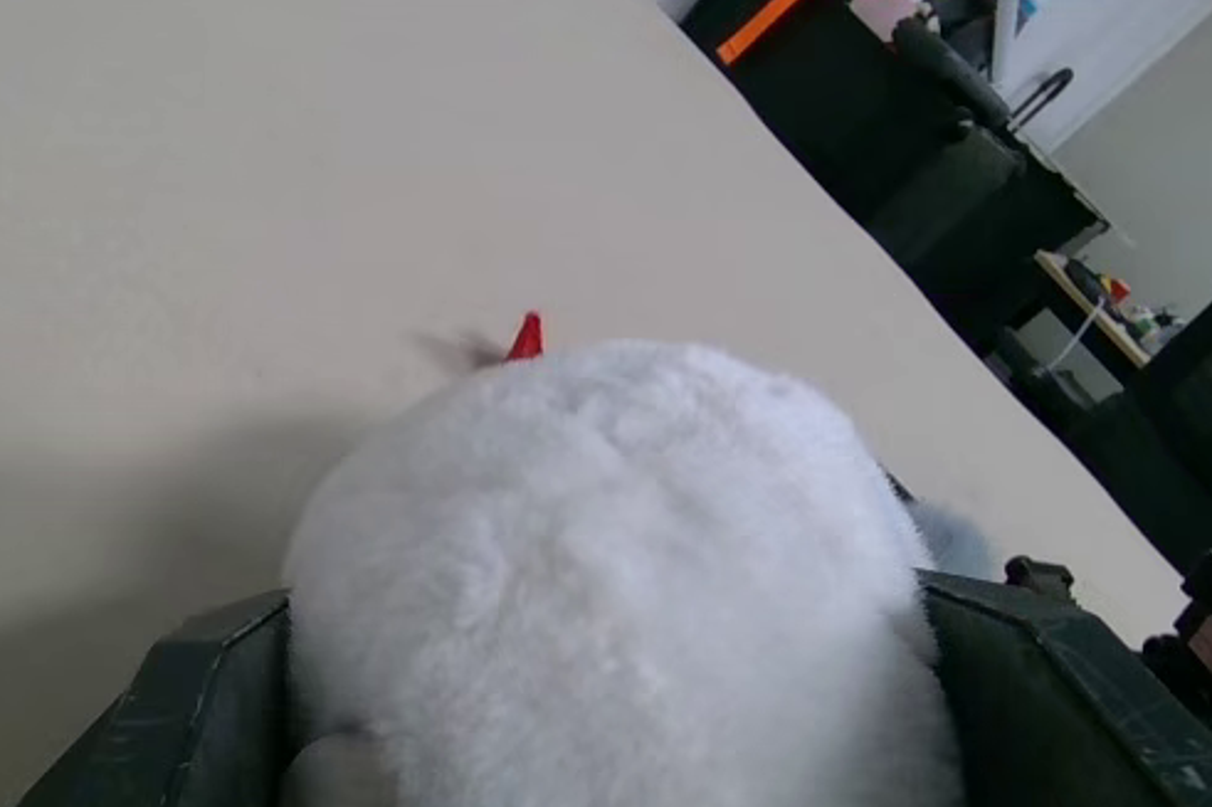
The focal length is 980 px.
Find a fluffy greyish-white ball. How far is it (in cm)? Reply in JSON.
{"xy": [620, 642], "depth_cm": 7.8}
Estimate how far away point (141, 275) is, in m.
0.15
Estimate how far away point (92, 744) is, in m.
0.07
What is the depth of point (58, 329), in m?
0.13
